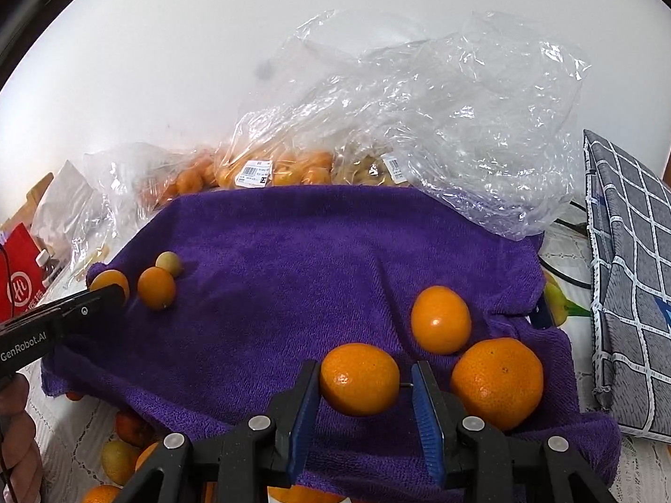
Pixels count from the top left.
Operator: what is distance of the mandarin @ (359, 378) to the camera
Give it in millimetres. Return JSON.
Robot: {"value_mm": 105}
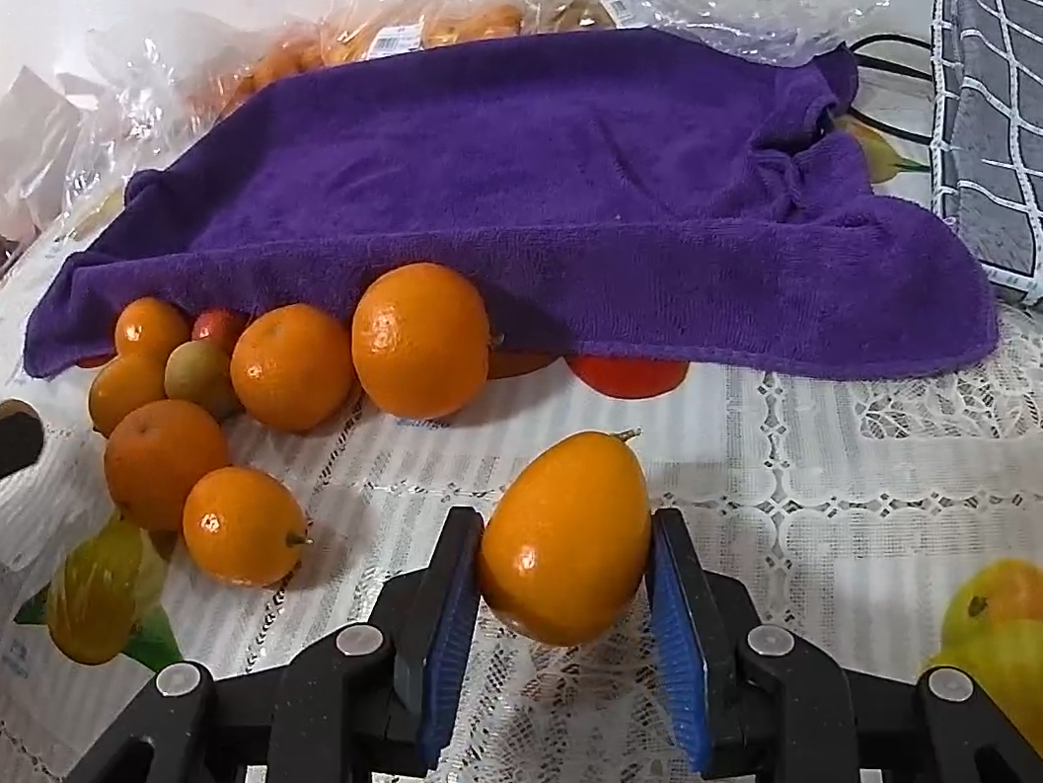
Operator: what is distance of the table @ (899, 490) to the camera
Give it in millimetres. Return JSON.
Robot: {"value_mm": 133}
